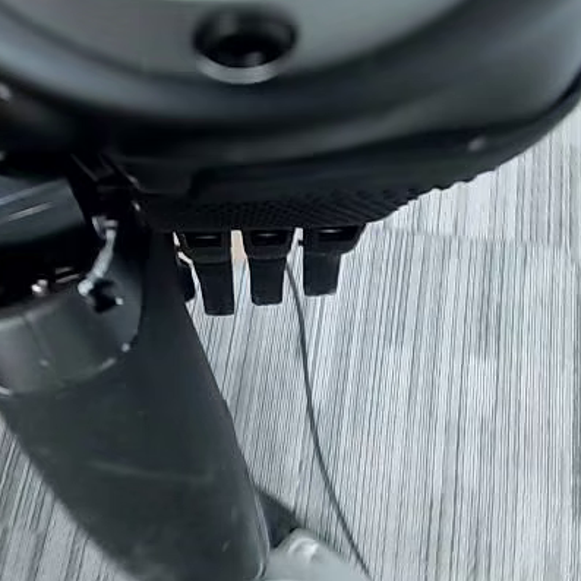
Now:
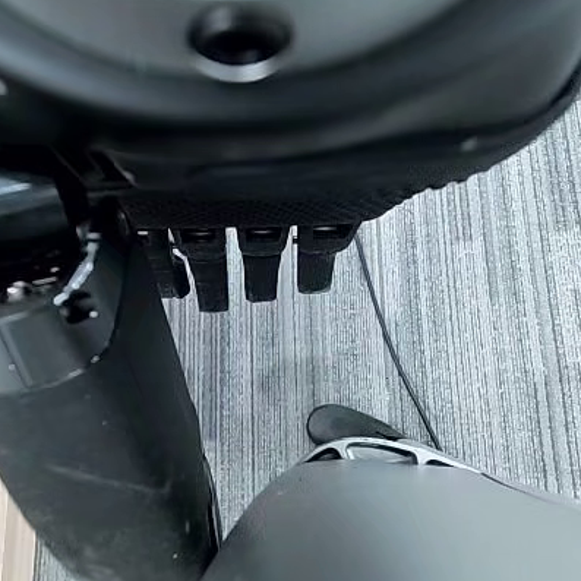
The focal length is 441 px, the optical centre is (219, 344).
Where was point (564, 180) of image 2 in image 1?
[495, 312]
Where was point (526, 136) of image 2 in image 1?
on the gripper
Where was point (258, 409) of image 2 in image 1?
hidden
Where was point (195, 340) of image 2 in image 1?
hidden
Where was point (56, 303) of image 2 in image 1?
moved
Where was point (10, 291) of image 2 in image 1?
moved
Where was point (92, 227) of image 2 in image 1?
on the gripper
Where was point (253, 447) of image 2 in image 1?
hidden
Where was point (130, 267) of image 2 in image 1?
on the gripper
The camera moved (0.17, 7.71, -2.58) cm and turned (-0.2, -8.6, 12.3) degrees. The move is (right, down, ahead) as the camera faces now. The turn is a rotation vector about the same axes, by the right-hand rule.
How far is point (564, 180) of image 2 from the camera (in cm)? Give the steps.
Match in image 1: (495, 312)
Lens distortion: small
Corrected for the turn = (495, 312) rotated by (0.2, 8.6, -12.3) degrees = (582, 234)
Disparity in y = 234 - 180 = 54 px
Pixels from centre = 234 - 344 = -110 px
Depth = (focal length · move down - pixels from centre · move ahead) / disparity = (441 · 7.71 - (-110) · (-2.58)) / 54 = (3400.11 - 283.8) / 54 = 3116.31 / 54 = 57.7 cm
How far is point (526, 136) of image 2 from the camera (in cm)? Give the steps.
Match in image 1: it moves with the camera, so can't triangulate
Estimated depth ≈ 5.8 cm
